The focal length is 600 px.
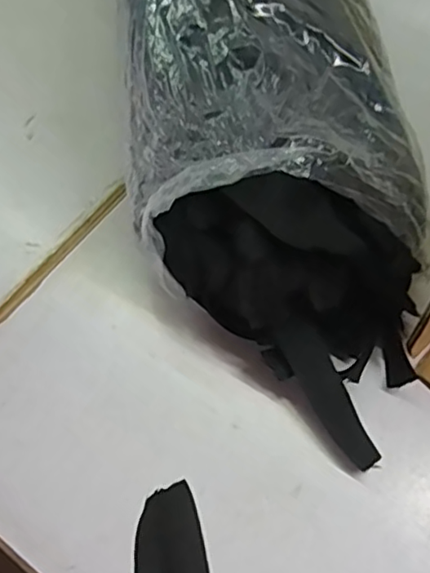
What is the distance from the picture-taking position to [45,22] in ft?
2.047

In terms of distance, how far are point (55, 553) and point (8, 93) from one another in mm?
410

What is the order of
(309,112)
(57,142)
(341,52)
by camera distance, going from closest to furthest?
(309,112) → (341,52) → (57,142)

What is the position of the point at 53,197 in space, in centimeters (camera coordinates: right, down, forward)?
(-13.5, -7.4, 51.4)

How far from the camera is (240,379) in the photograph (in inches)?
16.89

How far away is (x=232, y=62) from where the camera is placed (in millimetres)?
372

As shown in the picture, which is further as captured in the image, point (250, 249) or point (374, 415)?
point (374, 415)

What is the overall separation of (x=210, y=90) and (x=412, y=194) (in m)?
0.138

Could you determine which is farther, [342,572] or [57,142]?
[57,142]

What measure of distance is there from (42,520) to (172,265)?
7.28 inches

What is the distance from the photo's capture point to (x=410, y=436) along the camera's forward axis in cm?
40.4

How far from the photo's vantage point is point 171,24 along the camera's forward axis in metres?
0.391

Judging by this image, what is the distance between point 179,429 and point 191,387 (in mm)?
32

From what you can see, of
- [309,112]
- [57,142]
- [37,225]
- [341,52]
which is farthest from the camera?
[57,142]

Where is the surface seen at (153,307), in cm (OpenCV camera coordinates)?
(-4.5, 1.6, 45.2)

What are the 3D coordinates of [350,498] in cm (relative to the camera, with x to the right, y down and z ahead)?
(8.8, 13.7, 38.6)

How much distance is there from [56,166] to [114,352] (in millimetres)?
191

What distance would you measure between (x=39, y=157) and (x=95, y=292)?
6.19 inches

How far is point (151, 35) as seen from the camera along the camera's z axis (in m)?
0.399

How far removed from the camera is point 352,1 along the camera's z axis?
43.5 centimetres

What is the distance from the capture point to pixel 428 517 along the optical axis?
14.84 inches

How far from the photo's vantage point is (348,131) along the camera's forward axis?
1.184 feet

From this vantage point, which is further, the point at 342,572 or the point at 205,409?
the point at 205,409
